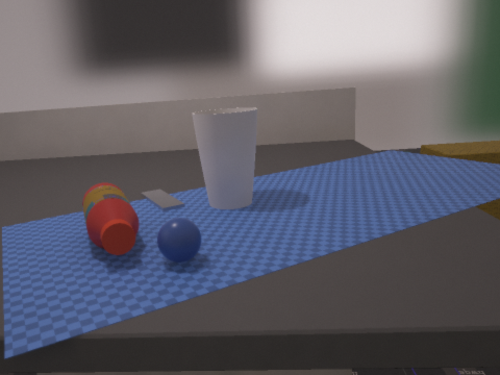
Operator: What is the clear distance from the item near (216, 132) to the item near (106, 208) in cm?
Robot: 10.2
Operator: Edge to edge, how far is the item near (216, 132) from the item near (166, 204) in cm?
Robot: 3.2
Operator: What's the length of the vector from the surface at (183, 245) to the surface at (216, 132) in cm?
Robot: 17.4
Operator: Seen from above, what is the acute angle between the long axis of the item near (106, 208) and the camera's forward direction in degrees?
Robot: 24
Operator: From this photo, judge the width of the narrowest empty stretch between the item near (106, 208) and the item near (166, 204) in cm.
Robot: 4.9
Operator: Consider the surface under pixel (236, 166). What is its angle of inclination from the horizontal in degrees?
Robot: 83
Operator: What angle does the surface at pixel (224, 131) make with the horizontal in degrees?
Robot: 85
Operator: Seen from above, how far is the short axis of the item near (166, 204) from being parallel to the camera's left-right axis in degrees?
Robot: 31
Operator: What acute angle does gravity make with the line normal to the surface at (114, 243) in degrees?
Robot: 90
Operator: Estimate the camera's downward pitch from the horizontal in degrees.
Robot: 15
